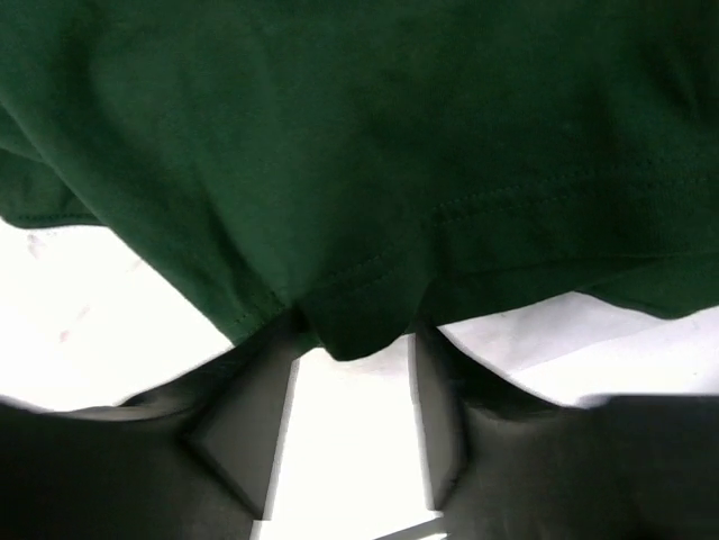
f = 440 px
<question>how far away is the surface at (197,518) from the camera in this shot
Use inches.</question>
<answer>3 inches</answer>
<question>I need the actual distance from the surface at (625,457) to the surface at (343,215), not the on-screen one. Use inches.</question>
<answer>4 inches</answer>
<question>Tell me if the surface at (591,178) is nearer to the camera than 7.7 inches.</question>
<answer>Yes</answer>
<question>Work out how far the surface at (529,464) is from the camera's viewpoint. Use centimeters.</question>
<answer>5 centimeters</answer>
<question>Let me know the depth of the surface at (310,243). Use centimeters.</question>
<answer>13 centimeters</answer>
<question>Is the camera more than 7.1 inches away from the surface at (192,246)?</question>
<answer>No</answer>
